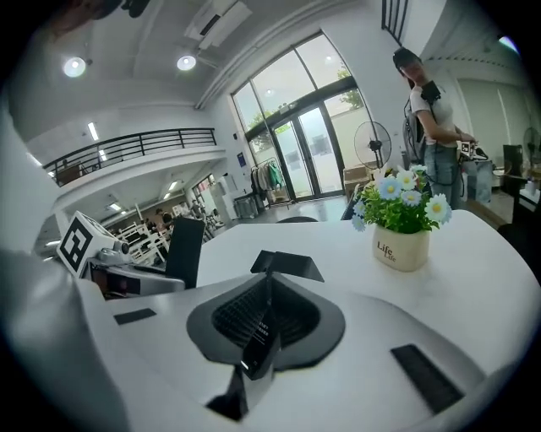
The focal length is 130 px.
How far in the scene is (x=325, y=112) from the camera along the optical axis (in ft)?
8.101

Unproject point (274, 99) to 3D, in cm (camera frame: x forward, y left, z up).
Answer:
(293.5, -10.0, 316.2)

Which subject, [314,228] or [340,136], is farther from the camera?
[340,136]

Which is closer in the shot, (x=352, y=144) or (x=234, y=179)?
(x=352, y=144)

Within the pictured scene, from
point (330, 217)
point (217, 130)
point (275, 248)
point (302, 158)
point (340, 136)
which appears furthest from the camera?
point (217, 130)

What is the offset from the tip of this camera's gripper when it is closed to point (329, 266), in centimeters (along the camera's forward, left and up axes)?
(15.9, -14.1, -7.4)

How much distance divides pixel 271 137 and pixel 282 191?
1.664 m

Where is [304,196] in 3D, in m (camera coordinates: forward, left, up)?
(3.686, -1.001, 0.434)

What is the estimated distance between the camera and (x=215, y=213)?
524.7 cm

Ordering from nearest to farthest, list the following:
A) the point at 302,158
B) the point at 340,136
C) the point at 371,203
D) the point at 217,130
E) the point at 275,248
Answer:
the point at 371,203 < the point at 275,248 < the point at 340,136 < the point at 302,158 < the point at 217,130

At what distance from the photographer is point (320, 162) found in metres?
3.059

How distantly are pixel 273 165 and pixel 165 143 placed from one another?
11.171ft

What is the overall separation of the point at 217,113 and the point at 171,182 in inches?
121.98

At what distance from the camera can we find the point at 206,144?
13.186 feet

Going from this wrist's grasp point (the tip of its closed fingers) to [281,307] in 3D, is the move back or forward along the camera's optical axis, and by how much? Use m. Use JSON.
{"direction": "back", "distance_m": 0.026}

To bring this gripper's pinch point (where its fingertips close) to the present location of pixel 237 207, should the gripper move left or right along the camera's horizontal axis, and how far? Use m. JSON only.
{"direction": "left", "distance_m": 1.102}

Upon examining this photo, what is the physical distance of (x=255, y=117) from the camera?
3.468 metres

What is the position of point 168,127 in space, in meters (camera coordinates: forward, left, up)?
(2.990, 3.246, 2.648)

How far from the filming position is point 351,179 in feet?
7.657

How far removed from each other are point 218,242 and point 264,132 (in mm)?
3868

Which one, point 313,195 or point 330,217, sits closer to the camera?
point 330,217

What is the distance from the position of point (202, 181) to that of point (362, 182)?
5723mm

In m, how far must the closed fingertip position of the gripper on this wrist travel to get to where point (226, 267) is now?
0.357

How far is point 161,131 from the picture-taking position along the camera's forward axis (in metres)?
2.801

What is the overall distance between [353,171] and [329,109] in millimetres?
1648

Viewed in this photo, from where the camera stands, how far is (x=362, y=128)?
170.1 centimetres

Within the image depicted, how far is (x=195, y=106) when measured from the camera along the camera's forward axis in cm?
366.5
